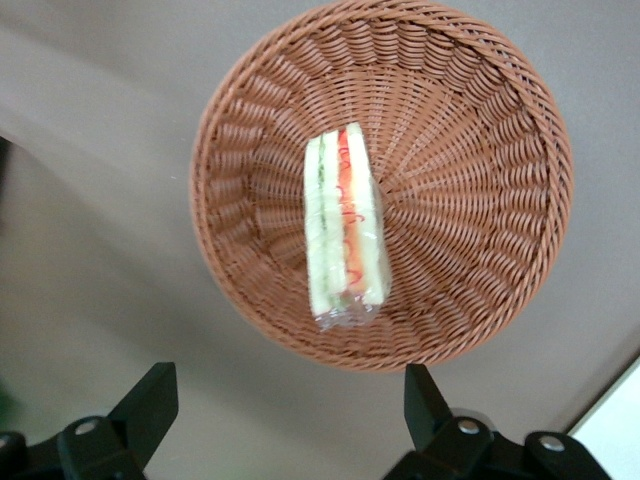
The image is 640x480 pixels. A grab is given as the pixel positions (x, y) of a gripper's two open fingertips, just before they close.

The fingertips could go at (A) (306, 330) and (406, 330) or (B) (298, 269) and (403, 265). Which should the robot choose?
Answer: B

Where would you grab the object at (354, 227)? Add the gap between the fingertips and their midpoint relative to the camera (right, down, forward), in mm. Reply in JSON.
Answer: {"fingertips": [[284, 258], [406, 229]], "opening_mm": 88, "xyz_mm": [14, 0, 269]}

